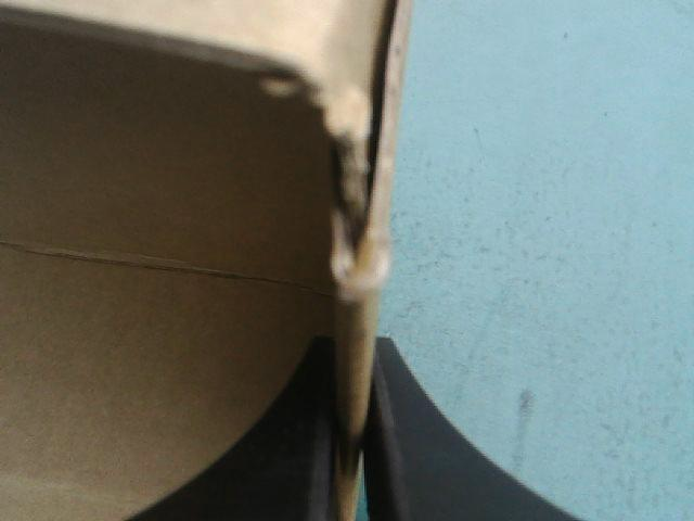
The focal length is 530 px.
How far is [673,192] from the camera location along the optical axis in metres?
0.30

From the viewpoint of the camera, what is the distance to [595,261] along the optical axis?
284mm

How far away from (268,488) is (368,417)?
3.2cm

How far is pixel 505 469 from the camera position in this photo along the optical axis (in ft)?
0.82

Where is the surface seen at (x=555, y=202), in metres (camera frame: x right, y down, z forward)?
(0.114, -0.018, 0.294)

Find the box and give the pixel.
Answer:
(164,305)

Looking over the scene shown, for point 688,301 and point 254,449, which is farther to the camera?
point 688,301

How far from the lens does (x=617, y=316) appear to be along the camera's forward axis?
0.900ft

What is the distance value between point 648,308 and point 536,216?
0.07 meters

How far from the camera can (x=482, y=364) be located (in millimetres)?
264

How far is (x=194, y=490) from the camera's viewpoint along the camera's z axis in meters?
0.07

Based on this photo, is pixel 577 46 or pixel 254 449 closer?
pixel 254 449

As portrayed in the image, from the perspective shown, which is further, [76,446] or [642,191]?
[642,191]

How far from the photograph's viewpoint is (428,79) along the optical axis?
31.7 centimetres

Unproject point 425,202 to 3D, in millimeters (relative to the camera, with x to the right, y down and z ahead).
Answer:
(43, -18, 291)

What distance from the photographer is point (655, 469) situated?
252mm

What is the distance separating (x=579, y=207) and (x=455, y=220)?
0.225 feet

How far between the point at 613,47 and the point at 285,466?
34.1 cm
